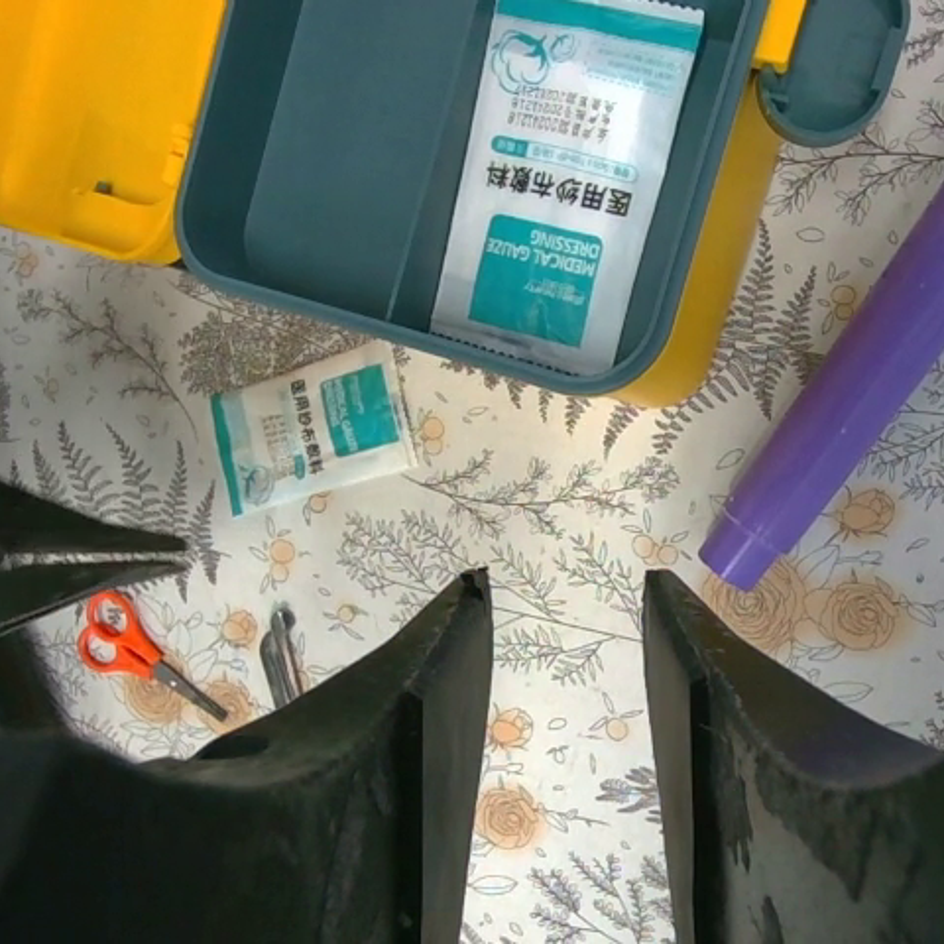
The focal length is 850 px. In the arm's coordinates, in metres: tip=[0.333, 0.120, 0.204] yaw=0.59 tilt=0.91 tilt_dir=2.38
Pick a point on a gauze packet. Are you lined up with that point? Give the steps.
Gauze packet: pixel (589, 63)
Where the gripper would land if it went straight down: (703, 531)
Gap right in the picture ≈ -0.017 m
Gap up in the picture ≈ 0.134 m
Picture right, in the arm's axes = (cos(yaw), sin(yaw)) = (cos(0.59), sin(0.59)) = (0.831, 0.556)
Picture up, in the arm's axes = (-sin(yaw), cos(yaw)) = (-0.556, 0.831)
Move = gap right × picture right + gap up × picture up = -0.017 × (0.831, 0.556) + 0.134 × (-0.556, 0.831) = (-0.089, 0.102) m
New position = tip + move = (0.333, 0.120) + (-0.089, 0.102) = (0.244, 0.222) m
Length of the move = √((-0.089)² + 0.102²) = 0.135 m
Lined up (within 0.02 m)? 0.135 ≥ 0.02, so no
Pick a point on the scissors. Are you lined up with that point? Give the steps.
Scissors: pixel (113, 628)
Where the gripper would land if it went straight down: (703, 531)
Gap right in the picture ≈ -0.295 m
Gap up in the picture ≈ -0.052 m
Picture right, in the arm's axes = (cos(yaw), sin(yaw)) = (cos(0.59), sin(0.59)) = (0.831, 0.556)
Picture up, in the arm's axes = (-sin(yaw), cos(yaw)) = (-0.556, 0.831)
Move = gap right × picture right + gap up × picture up = -0.295 × (0.831, 0.556) + (-0.052) × (-0.556, 0.831) = (-0.216, -0.207) m
New position = tip + move = (0.333, 0.120) + (-0.216, -0.207) = (0.117, -0.087) m
Length of the move = √((-0.216)² + (-0.207)²) = 0.299 m
Lined up (within 0.02 m)? 0.299 ≥ 0.02, so no
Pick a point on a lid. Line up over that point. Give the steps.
Lid: pixel (825, 93)
Where the gripper would land if it went straight down: (703, 531)
Gap right in the picture ≈ 0.045 m
Gap up in the picture ≈ 0.121 m
Picture right, in the arm's axes = (cos(yaw), sin(yaw)) = (cos(0.59), sin(0.59)) = (0.831, 0.556)
Picture up, in the arm's axes = (-sin(yaw), cos(yaw)) = (-0.556, 0.831)
Move = gap right × picture right + gap up × picture up = 0.045 × (0.831, 0.556) + 0.121 × (-0.556, 0.831) = (-0.030, 0.126) m
New position = tip + move = (0.333, 0.120) + (-0.030, 0.126) = (0.303, 0.246) m
Length of the move = √((-0.030)² + 0.126²) = 0.130 m
Already lined up (within 0.02 m)? 0.130 ≥ 0.02, so no
